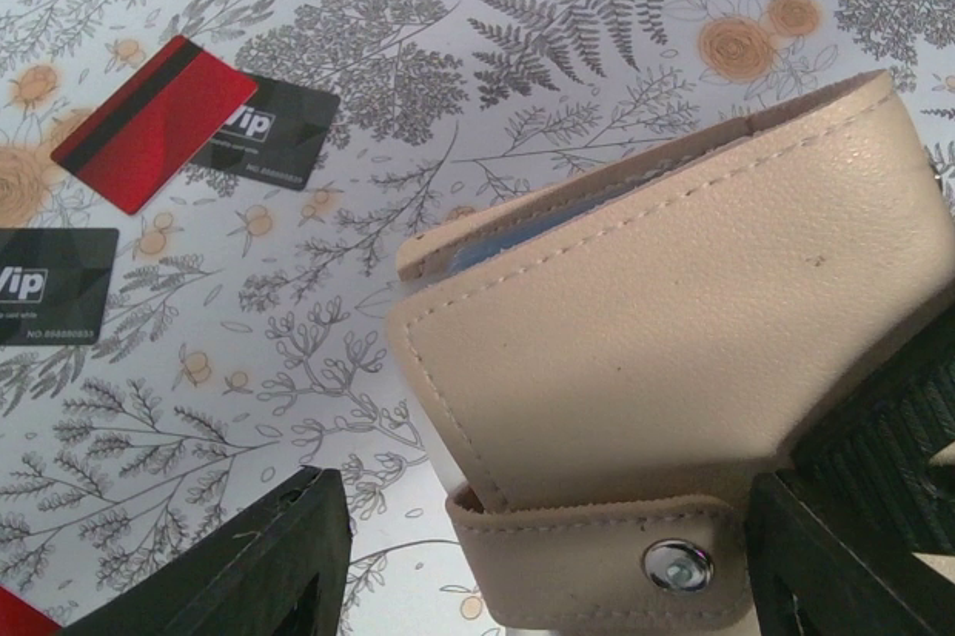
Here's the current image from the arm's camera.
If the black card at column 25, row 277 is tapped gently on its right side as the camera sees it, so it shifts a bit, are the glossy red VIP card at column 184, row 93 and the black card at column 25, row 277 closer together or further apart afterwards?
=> further apart
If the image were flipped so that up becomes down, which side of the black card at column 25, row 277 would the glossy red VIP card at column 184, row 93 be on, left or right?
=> right
